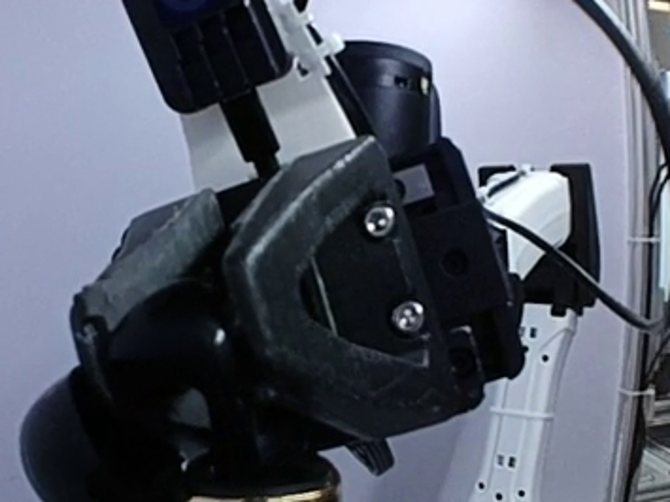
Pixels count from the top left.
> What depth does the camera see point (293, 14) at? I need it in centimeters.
Its depth is about 17.2 cm.
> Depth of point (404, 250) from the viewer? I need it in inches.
Roughly 5.4 in from the viewpoint.
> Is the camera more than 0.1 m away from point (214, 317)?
no
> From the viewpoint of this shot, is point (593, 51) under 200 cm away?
yes
